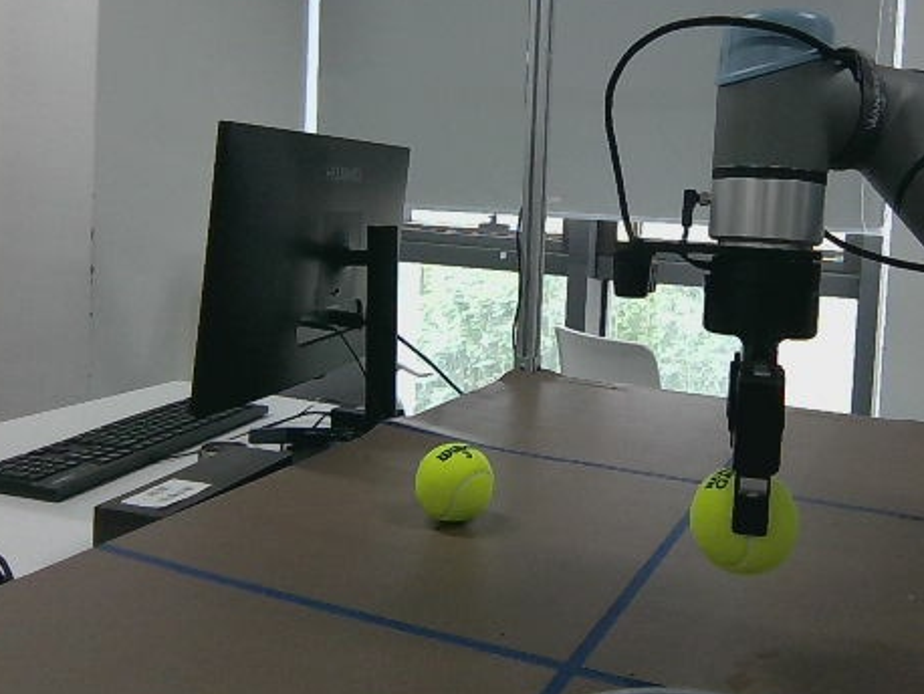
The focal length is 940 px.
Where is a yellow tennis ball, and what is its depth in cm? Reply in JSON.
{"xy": [452, 479], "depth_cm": 79.6}
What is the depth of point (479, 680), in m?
0.564
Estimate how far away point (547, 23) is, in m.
1.435
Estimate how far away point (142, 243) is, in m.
2.213
